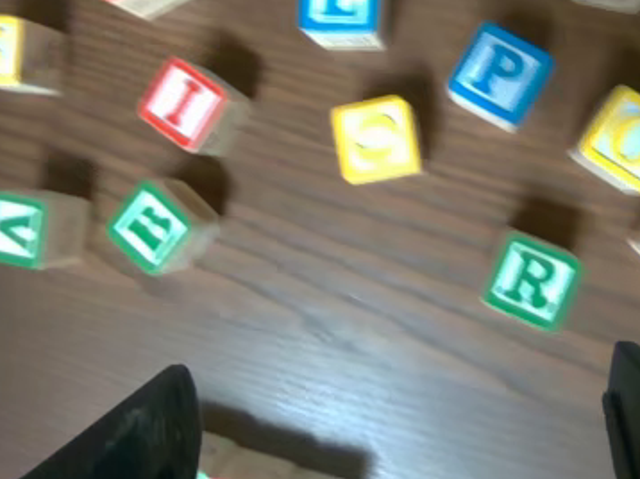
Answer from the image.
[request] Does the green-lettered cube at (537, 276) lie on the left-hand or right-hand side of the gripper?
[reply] The green-lettered cube at (537, 276)? right.
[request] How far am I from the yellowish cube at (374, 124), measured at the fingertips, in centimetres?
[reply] That's about 14.7 cm.
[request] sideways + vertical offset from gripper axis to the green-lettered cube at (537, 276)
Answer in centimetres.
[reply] Shift 5.7 cm right and 4.9 cm down.
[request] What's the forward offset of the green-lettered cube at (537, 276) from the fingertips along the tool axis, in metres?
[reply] Roughly 0.116 m.
